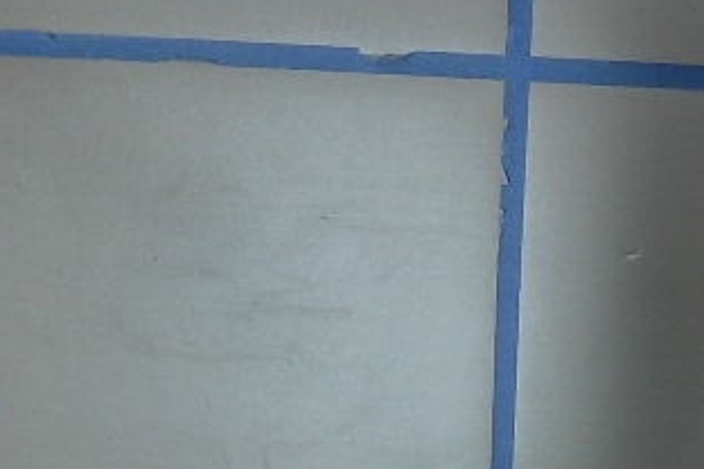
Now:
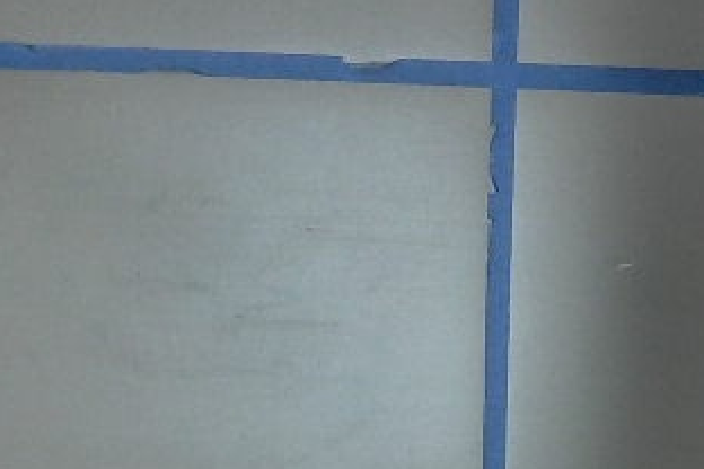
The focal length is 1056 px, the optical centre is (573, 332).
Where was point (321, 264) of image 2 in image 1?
[335, 252]
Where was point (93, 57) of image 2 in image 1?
[114, 46]
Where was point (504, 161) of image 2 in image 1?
[516, 152]
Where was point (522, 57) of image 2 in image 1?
[535, 50]
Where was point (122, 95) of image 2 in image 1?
[142, 84]
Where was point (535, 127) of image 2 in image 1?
[548, 120]
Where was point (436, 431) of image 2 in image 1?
[446, 418]
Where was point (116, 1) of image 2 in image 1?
out of view
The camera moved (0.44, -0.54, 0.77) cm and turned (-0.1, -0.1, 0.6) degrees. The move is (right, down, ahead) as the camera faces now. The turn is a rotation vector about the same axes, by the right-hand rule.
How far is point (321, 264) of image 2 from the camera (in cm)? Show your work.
In image 1: (335, 252)
Lens distortion: small
Corrected for the turn = (335, 252) rotated by (0.1, 0.1, -0.6) degrees = (336, 253)
Parallax in x = 336 - 321 = 15 px
Pixels from centre = 336 - 573 = -237 px
Depth = (focal length * move right - pixels from centre * move ahead) / parallax = (1056 * 0.44 - (-237) * 0.77) / 15 = (464.64 - (-182.49)) / 15 = 647.13 / 15 = 43.1 cm
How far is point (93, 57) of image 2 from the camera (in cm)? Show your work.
In image 1: (114, 46)
Lens distortion: small
Corrected for the turn = (114, 46) rotated by (0.1, 0.1, -0.6) degrees = (113, 49)
Parallax in x = 113 - 93 = 20 px
Pixels from centre = 113 - 573 = -460 px
Depth = (focal length * move right - pixels from centre * move ahead) / parallax = (1056 * 0.44 - (-460) * 0.77) / 20 = (464.64 - (-354.2)) / 20 = 818.84 / 20 = 40.9 cm
